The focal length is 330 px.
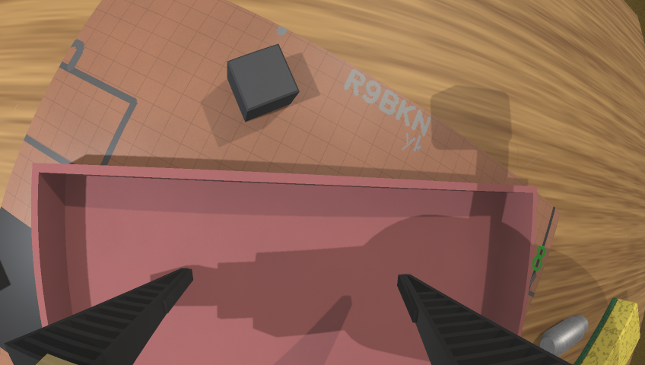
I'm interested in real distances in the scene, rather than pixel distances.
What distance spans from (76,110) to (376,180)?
14.0cm

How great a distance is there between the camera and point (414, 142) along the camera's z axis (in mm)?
166

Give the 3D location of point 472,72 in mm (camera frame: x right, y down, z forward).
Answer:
(92, -67, 180)

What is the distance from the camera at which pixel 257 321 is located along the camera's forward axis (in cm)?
14.0

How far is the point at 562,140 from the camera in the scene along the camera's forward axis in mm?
206

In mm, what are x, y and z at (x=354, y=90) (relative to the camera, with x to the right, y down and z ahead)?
(16, -45, 158)

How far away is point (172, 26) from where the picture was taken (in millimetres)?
134

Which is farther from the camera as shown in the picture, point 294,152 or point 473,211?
point 473,211

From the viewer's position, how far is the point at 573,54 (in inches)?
8.60

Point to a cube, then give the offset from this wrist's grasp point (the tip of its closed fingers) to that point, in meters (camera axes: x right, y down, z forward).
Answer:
[261, 81], offset (-0.012, -0.079, -0.006)

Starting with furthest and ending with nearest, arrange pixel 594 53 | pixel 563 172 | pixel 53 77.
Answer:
pixel 594 53
pixel 563 172
pixel 53 77

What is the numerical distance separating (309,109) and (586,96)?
9.98 inches

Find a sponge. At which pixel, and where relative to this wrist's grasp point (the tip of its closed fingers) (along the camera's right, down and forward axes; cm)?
[613, 335], offset (29.2, 10.8, 7.6)

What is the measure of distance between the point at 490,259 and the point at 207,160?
0.166m

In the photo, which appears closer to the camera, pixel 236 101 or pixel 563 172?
pixel 236 101

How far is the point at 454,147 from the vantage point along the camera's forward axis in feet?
0.570

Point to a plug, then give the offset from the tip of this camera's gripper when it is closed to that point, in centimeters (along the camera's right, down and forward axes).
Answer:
[564, 334], offset (19.4, 7.5, 5.3)

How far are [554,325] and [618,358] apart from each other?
0.398 feet

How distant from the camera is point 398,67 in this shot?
0.166m

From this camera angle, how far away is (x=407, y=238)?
0.161 metres
